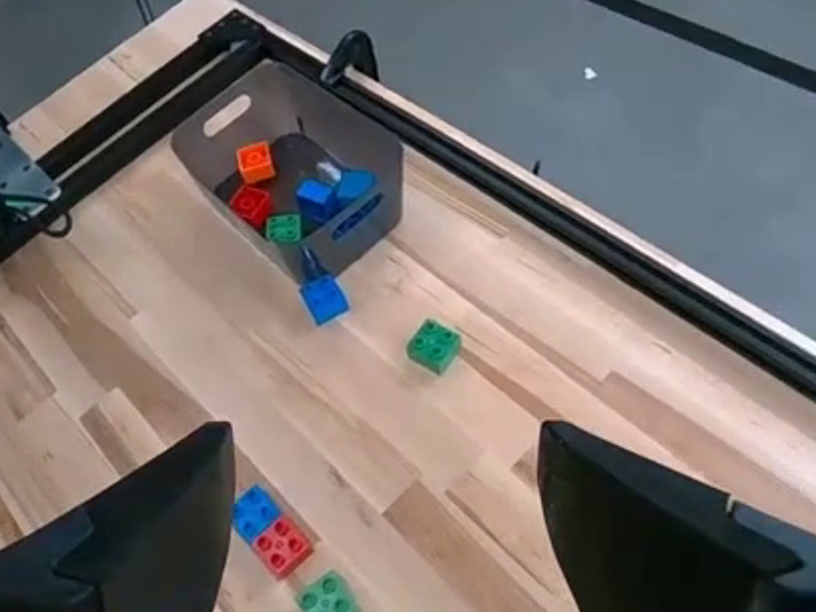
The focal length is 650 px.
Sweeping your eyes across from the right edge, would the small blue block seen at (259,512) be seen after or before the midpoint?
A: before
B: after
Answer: B
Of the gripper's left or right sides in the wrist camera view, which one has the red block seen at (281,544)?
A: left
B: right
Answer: A
